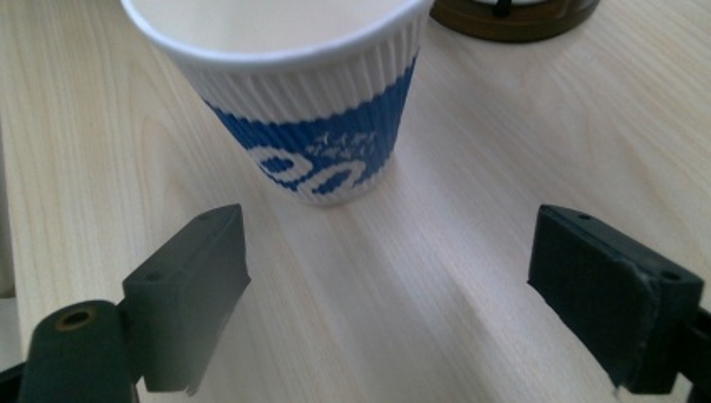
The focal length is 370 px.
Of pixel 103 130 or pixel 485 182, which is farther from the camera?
pixel 103 130

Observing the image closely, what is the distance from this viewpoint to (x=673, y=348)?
63 mm

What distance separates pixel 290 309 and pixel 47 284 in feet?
0.335

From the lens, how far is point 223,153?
0.171 meters

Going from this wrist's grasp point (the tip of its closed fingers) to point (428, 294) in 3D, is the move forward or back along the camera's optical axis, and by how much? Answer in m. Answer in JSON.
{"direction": "forward", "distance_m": 0.026}

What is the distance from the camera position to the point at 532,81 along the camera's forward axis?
178mm

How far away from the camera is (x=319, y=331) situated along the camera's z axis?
13.5cm

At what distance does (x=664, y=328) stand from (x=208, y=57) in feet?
0.313

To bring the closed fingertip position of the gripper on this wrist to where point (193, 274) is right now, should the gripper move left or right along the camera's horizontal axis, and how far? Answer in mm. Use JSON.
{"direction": "left", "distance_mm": 39}

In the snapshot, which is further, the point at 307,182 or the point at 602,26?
the point at 602,26

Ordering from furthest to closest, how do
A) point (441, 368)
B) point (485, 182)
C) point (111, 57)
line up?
point (111, 57) > point (485, 182) > point (441, 368)

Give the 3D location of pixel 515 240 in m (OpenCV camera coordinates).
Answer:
(0.064, 0.016, 0.145)

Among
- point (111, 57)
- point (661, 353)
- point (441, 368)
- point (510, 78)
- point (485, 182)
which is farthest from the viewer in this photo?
point (111, 57)

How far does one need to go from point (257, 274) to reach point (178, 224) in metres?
0.043

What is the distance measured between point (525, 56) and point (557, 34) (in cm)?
2.0

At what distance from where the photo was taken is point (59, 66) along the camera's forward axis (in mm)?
203

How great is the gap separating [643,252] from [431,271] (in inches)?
3.11

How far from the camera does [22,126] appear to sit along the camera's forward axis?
0.606 feet

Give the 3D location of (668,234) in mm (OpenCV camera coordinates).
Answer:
(124, 13, 143)

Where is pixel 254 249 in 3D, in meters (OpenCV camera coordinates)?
(-0.041, 0.020, 0.150)

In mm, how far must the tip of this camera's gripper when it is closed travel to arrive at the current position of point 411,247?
39

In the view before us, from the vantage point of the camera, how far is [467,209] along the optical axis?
152 millimetres

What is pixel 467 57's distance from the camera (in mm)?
187

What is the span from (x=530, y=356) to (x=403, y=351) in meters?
0.045

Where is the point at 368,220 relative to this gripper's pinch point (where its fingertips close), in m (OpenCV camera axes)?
(-0.003, 0.002, 0.040)

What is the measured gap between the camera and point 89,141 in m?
0.178

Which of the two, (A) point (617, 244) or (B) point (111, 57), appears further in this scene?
(B) point (111, 57)
